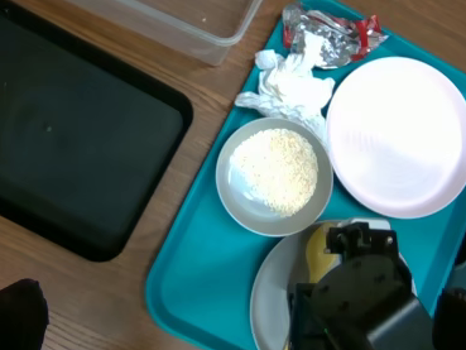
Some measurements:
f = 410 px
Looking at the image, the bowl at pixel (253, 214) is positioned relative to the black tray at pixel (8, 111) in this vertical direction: down.
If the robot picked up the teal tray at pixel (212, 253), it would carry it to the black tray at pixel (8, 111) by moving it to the left in the frame.
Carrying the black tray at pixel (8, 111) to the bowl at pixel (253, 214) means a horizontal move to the right in the frame.
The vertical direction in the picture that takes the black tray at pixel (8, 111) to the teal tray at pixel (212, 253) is down.
